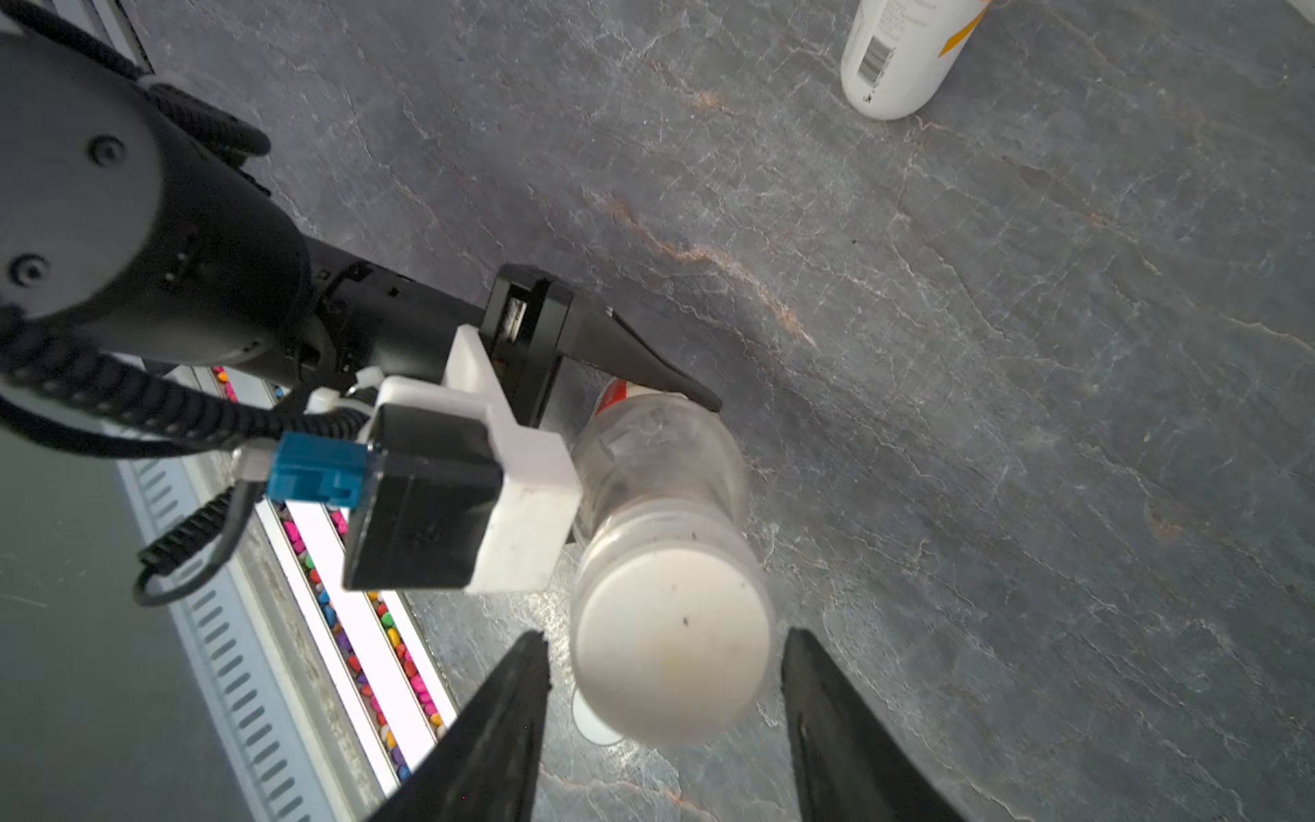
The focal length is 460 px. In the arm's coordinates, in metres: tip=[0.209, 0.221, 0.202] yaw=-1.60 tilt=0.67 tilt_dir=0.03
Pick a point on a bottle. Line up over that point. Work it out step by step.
Bottle: at (906, 35)
Going straight down, the gripper lands at: (663, 662)
Error right in the picture: about 0.128 m
Error up in the picture: about 0.270 m
Picture right, in the arm's axes = (cos(yaw), sin(yaw)) = (cos(-1.60), sin(-1.60)) = (-0.029, -1.000)
Picture up, in the arm's axes = (-sin(yaw), cos(yaw)) = (1.000, -0.029)
Move = error right * picture right + error up * picture up = 0.128 * (-0.029, -1.000) + 0.270 * (1.000, -0.029) = (0.266, -0.136) m
New position = tip + move = (0.209, 0.221) + (0.266, -0.136) = (0.475, 0.085) m
Distance to move = sqrt(0.266^2 + (-0.136)^2) = 0.299 m
Lined up already (within 0.02 m)? 0.299 >= 0.02, so no
